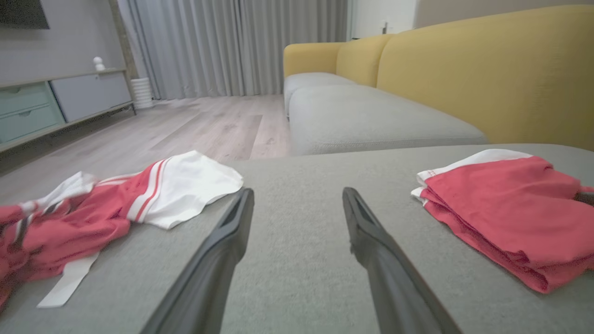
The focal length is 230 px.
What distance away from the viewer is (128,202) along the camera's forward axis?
0.825 ft

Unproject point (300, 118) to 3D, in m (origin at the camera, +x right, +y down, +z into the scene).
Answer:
(0.016, -0.226, 0.879)

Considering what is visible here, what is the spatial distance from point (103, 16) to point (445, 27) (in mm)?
3446

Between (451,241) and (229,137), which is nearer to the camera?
(451,241)

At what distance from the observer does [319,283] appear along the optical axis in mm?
189

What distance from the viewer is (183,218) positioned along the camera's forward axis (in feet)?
0.874

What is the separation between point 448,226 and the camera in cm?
23.6

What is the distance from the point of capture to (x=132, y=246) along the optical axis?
0.233 meters

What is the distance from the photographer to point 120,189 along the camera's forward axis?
26.5cm

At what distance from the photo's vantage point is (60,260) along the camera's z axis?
206mm

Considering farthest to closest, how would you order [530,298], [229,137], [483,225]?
[229,137], [483,225], [530,298]

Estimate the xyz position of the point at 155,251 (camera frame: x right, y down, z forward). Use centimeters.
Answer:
(-14.3, 7.6, 22.6)

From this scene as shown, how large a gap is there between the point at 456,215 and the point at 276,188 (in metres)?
0.214

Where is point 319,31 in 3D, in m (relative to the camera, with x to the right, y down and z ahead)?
(0.333, -2.097, 3.224)

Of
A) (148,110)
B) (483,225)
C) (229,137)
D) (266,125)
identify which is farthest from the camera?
(148,110)

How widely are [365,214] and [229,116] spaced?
245.1 cm

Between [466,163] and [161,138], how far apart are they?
6.506 feet

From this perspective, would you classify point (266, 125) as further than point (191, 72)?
No

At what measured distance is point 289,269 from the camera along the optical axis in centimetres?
20.1

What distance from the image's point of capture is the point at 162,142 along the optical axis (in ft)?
5.529

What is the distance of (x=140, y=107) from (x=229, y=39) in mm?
1530

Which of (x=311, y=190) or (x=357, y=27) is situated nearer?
(x=311, y=190)

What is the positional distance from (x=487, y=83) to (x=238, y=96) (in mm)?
3315
